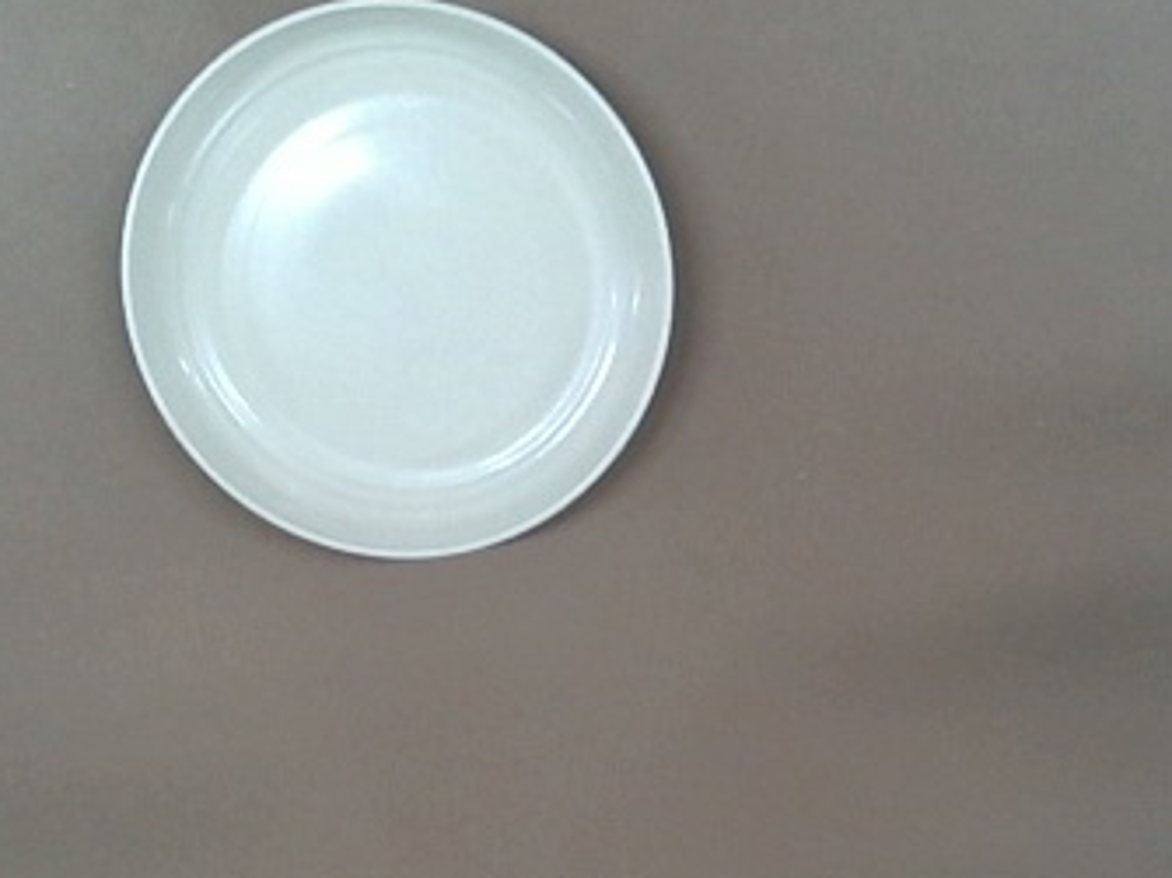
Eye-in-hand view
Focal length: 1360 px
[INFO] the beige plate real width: 200 millimeters
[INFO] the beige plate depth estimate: 504 millimeters
